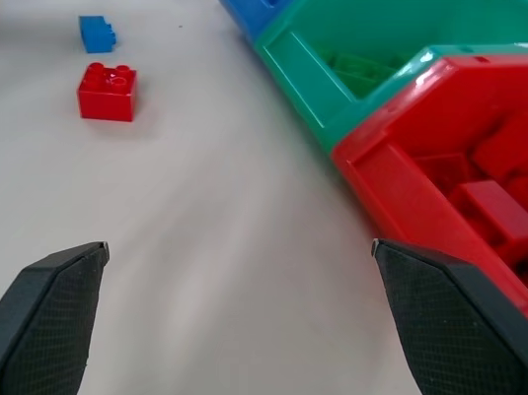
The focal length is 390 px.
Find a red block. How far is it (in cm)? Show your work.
Location: (106, 92)
Edges: (78, 89), (135, 93)
Size in pixels = √((135 − 78)² + (93 − 89)²) = 57 px
Physical size ≈ 3.4 cm
Distance from the camera = focal length × physical size / size in pixels = 390 × 3.4 / 57 = 23.3 cm
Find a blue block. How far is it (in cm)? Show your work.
Location: (97, 32)
Edges: (81, 34), (114, 34)
Size in pixels = 114 − 81 = 33 px
Physical size ≈ 2.5 cm
Distance from the camera = focal length × physical size / size in pixels = 390 × 2.5 / 33 = 29.5 cm
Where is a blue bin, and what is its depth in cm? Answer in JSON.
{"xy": [253, 6], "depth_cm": 28.2}
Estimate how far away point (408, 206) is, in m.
0.17
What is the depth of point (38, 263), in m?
0.08
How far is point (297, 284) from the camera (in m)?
0.19
